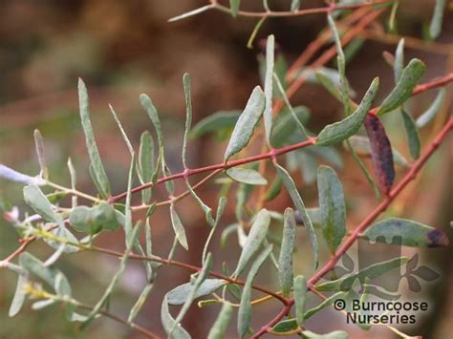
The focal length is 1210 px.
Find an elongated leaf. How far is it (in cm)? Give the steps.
Location: (92, 142)
Edges: (78, 79), (105, 198)
Apparent size = √((105 - 78)² + (198 - 79)²) = 122 px
True size ≈ 2.6 cm
Depth = focal length · true size / apparent size = 1210 · 2.6 / 122 = 25.8 cm
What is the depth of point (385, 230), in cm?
29.3
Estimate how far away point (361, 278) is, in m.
0.261
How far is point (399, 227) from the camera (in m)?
0.291
